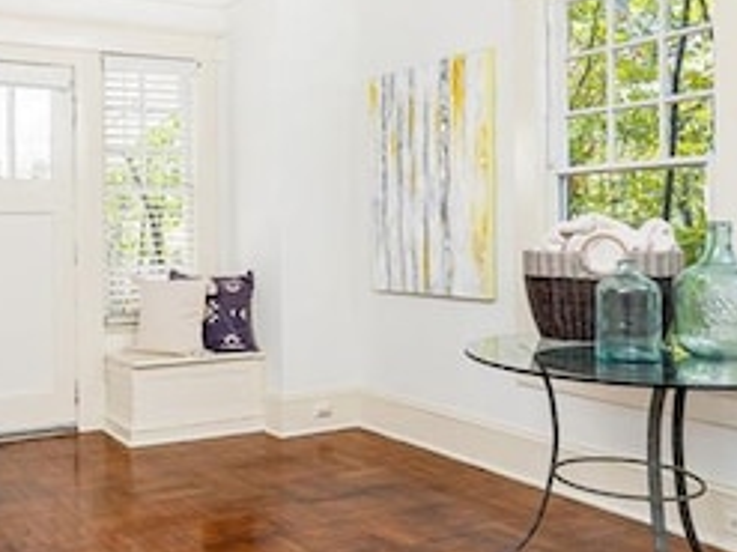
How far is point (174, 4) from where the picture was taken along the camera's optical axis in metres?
5.25

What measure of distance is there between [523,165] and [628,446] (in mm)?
1286

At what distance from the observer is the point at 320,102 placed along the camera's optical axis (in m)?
5.15

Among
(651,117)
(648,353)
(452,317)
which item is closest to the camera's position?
(648,353)

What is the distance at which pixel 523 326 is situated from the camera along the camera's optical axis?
13.8 ft

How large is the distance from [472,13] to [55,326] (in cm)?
284

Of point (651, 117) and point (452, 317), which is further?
point (452, 317)

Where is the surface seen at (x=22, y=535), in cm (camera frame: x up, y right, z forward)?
(-100, -134, 330)

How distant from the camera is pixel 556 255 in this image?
10.8 feet

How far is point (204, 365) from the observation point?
4.91m

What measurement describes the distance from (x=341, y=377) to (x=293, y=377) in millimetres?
314

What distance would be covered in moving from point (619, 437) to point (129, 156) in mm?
3058

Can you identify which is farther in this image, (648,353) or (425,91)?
(425,91)

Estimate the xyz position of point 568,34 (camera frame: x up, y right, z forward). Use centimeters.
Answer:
(110, 87, 412)

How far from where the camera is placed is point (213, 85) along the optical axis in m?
5.41

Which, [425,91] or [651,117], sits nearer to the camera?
[651,117]

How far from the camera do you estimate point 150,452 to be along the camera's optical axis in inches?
181

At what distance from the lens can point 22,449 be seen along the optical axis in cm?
456

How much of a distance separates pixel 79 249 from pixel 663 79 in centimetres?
315

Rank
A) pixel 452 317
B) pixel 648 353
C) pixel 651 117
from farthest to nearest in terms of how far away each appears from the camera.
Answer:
pixel 452 317 > pixel 651 117 > pixel 648 353

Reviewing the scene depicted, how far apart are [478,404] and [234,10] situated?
2.79 metres

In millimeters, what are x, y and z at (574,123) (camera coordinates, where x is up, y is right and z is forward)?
(699, 892, 4144)

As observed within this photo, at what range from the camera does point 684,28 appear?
367 centimetres
